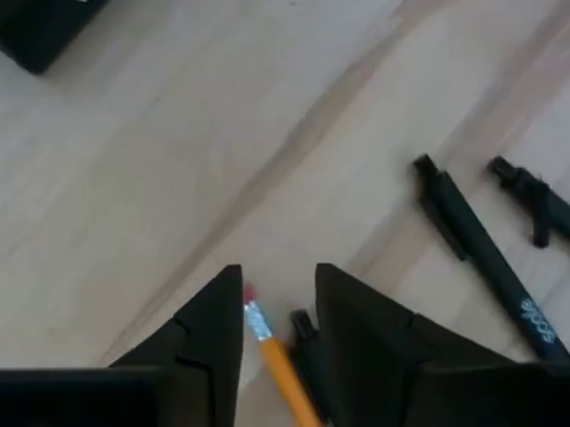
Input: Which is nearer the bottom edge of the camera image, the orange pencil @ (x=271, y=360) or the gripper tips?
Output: The orange pencil @ (x=271, y=360) is closer to the bottom edge than the gripper tips.
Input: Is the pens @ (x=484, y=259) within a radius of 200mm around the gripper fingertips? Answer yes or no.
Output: Yes.
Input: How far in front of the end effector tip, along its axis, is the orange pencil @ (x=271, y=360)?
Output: That'd be 19mm.
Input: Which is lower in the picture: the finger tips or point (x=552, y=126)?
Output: The finger tips are lower in the picture.
